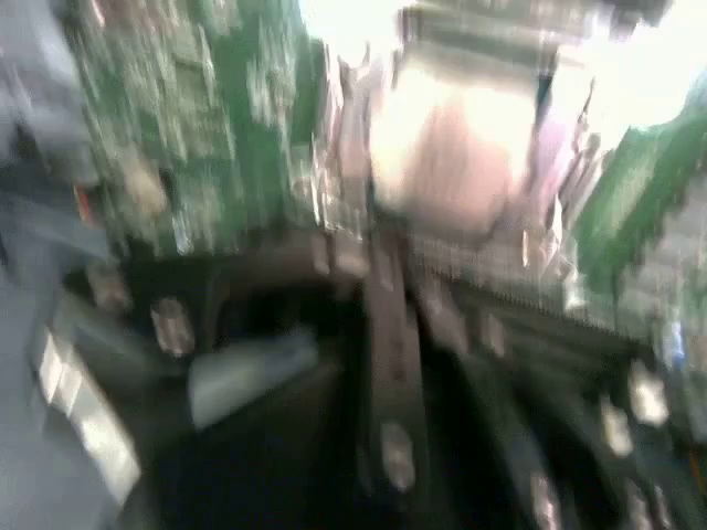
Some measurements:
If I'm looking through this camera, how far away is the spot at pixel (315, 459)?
64 millimetres

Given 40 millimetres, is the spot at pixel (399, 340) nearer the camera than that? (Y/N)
N

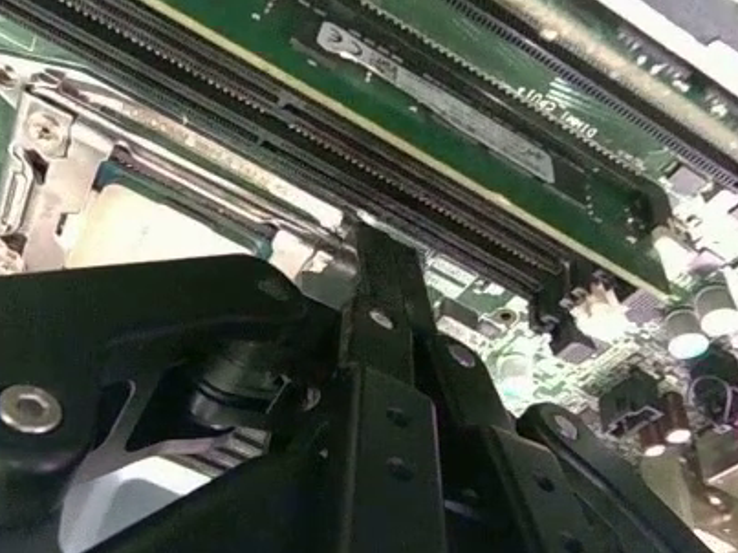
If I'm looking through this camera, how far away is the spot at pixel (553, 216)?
125 millimetres

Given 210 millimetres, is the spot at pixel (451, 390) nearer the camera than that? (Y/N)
Y

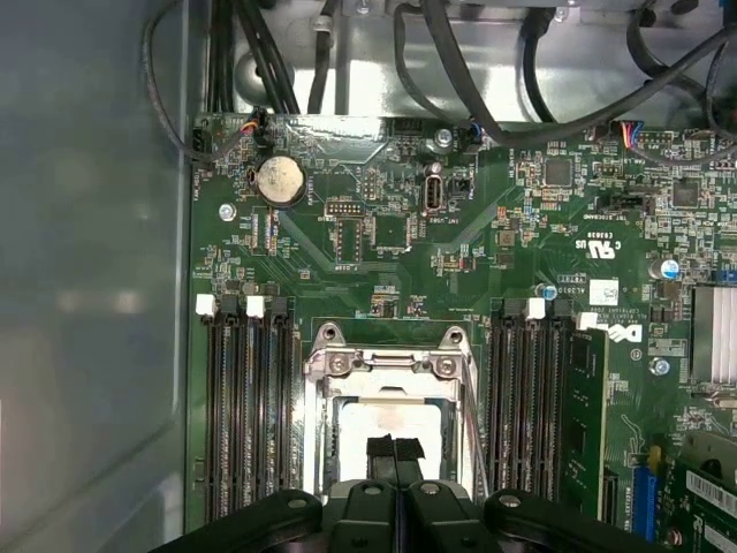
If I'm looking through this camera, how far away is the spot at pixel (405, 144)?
205 millimetres

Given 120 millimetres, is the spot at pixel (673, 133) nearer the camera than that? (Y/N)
N

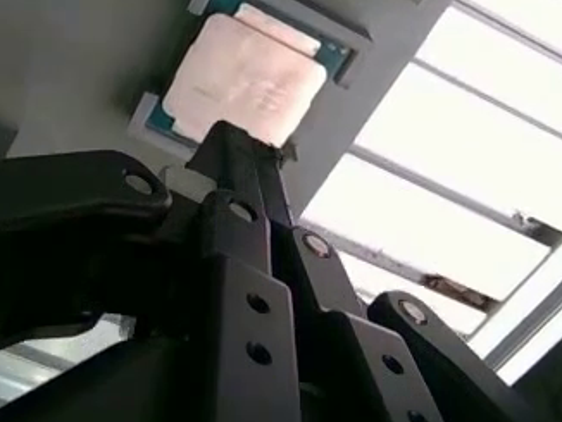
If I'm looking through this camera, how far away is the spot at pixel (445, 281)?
298 millimetres

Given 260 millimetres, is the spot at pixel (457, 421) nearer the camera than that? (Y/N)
Y

